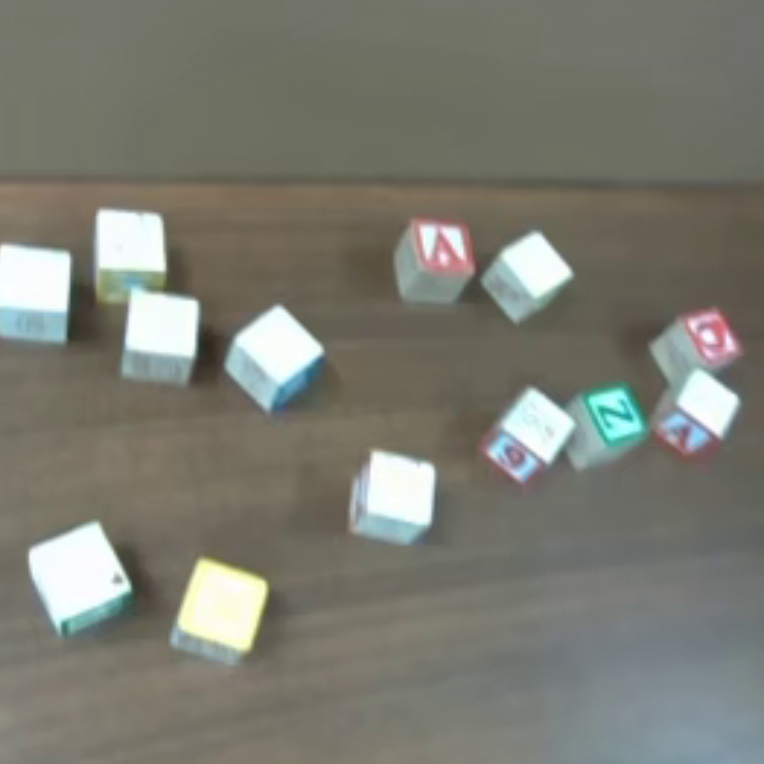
Query: Cropping slivers off the image's upper edge, which object is lost sooner, the plain cube near <33, 266> or the yellow-faced cube near <225, 596>?
Result: the plain cube
Query: Would a person facing the camera need to reach to their left to get the cream cube near <532, 275>?
Result: yes
Query: Sweeping the plain cube near <33, 266> away from the pale cube near <278, 357> means moving it which way in the image, right or left?
Result: left
Query: If every pixel's y is replaced by the image height minus y, which side of the cream cube near <532, 275> does the yellow-faced cube near <225, 596> land on, left or right?
Result: left
Query: Suppose each object is pasted where the other one was. Is the pale cube near <278, 357> now to the left or right of the plain cube near <33, 266>?
Result: left
